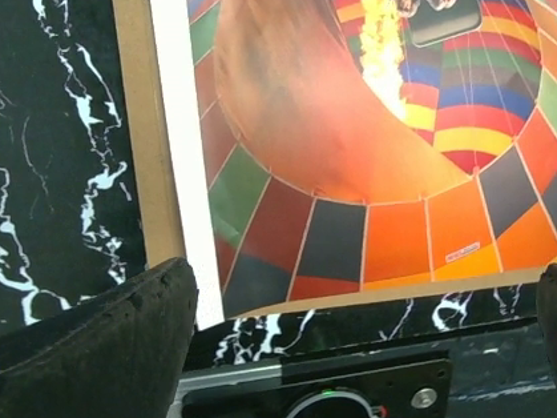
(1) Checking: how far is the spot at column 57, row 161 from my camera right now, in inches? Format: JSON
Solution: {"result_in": 12.5}
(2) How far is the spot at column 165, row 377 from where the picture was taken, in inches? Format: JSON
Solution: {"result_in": 5.3}
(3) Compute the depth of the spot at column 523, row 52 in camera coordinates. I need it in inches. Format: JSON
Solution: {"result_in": 12.4}
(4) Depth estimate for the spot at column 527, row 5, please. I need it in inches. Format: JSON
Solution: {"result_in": 11.9}
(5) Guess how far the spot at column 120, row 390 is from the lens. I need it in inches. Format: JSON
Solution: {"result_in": 4.4}
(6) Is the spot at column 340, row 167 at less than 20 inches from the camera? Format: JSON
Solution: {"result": true}
